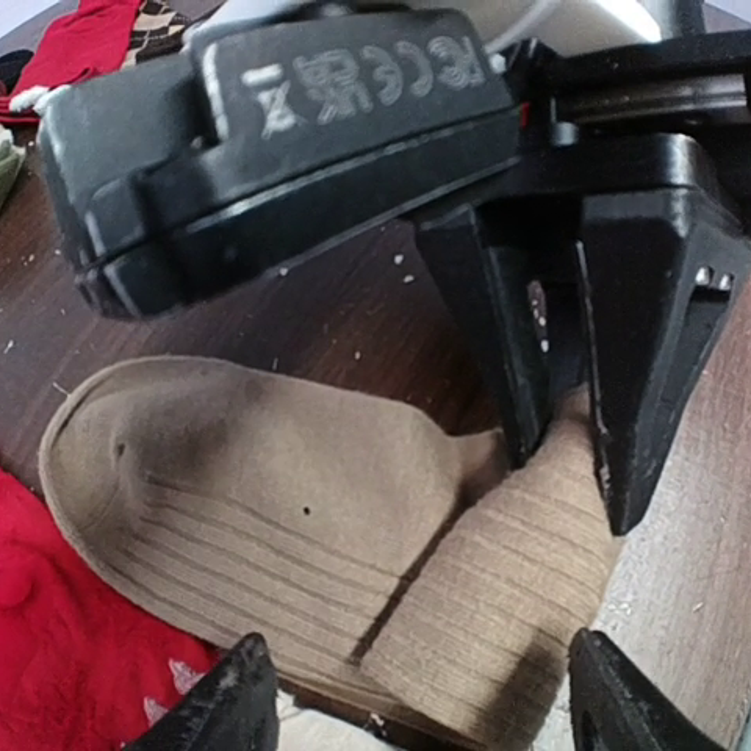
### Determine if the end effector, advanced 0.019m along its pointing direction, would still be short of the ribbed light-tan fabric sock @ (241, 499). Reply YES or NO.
YES

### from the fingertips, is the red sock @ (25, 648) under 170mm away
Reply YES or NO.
YES

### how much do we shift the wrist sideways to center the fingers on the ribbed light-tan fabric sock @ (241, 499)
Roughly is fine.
left by 0.05m

